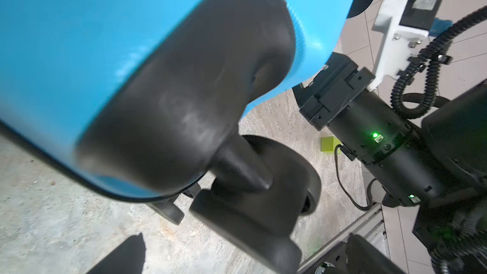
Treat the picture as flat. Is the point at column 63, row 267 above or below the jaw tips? Below
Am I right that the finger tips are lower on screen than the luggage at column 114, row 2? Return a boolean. True
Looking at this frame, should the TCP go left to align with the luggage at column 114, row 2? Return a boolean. True
